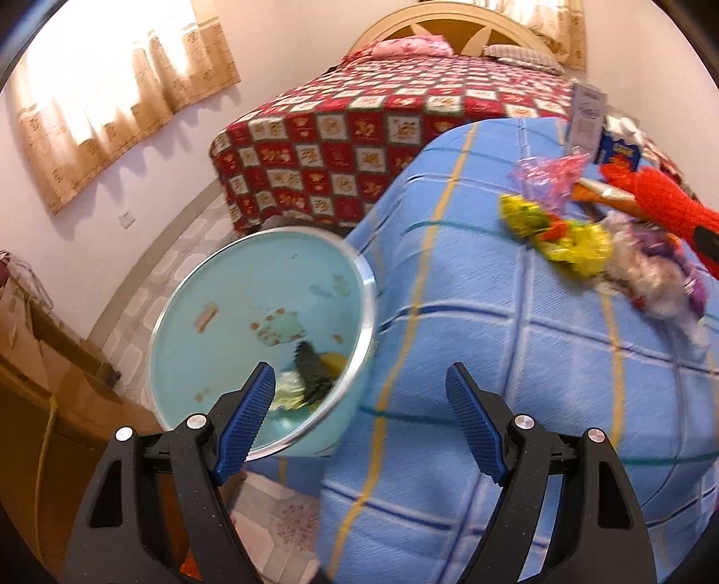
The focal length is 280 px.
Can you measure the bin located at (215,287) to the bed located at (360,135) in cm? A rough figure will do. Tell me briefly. I'd say 57 cm.
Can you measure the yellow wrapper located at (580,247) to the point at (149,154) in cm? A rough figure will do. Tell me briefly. I'd say 183 cm.
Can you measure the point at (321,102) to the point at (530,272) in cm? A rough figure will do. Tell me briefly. I'd say 75 cm.
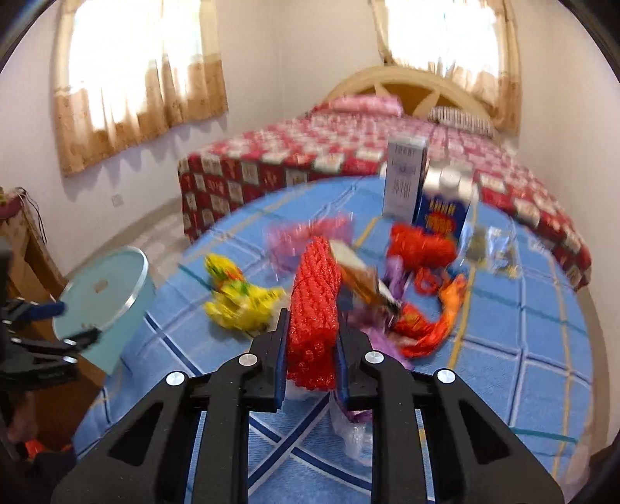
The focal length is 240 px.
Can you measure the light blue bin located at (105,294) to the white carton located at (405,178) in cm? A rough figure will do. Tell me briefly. I'd say 58 cm.
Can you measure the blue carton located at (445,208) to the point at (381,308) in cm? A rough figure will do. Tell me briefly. I'd say 21 cm.
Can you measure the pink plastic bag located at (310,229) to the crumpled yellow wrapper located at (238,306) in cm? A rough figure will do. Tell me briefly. I'd say 13 cm.
